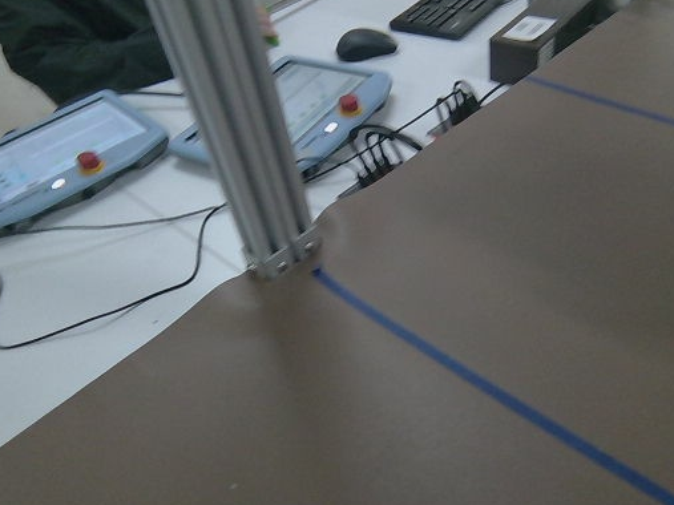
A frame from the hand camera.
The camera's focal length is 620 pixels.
- what is distance of pixel column 426, row 132 to the camera
Roughly is fine.
- Approximately 76 cm.
- Estimate the camera's range to pixel column 334, row 436. Roughly is fine.
- Maybe 39 cm.
- Relative to the camera, is pixel column 399, row 310 nearer than pixel column 363, row 209?
- yep
- the camera and pixel column 492, row 431 less than 20 cm apart?
- nope
- Depth reading at pixel column 504, row 378? Roughly is fine.
- Looks like 40 cm.
- what is distance of pixel column 186, row 449 to the camera
Roughly is fine.
- Roughly 41 cm from the viewpoint.
- Let me check the distance from pixel column 399, row 310 to pixel column 426, row 132. Roughly is fine.
- 36 cm
- What is the Euclidean distance between pixel column 186, row 449 and pixel column 504, row 378? Roughly is fine.
- Roughly 21 cm.
